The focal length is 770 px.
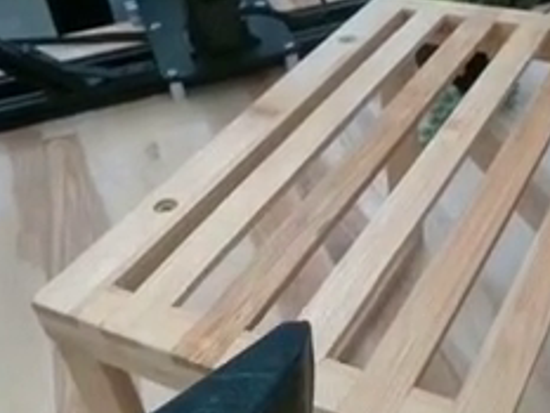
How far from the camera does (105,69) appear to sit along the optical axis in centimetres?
74.6

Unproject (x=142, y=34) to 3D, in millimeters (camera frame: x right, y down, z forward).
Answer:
(-129, -173, 800)

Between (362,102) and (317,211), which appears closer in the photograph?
(317,211)

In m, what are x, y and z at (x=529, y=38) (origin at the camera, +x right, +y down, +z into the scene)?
(0.128, -0.084, 0.371)

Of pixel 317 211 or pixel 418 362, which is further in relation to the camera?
pixel 317 211

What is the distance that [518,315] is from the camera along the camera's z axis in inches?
8.88

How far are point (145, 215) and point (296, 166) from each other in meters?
0.06

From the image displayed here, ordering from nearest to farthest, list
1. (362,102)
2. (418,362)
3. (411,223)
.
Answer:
(418,362)
(411,223)
(362,102)

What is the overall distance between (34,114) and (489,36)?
0.48m

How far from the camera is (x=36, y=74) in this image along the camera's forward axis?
730 mm

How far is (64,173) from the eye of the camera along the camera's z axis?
0.68 metres

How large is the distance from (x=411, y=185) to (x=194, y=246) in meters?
0.08

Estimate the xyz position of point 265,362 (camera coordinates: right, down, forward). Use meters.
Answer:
(-0.001, 0.019, 0.092)

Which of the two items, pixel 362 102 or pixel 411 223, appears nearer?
pixel 411 223

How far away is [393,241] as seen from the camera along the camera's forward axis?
0.26m

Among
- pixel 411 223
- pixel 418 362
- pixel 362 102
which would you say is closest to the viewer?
pixel 418 362

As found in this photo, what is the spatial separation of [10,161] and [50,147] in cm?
3.5

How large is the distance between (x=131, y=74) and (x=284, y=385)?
67.6 cm

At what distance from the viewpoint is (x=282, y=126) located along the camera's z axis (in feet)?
1.10

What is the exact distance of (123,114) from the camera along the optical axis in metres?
0.73

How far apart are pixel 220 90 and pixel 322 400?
55.0 cm

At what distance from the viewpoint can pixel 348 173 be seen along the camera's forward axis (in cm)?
30.0

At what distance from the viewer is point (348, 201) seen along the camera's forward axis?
28.6 centimetres
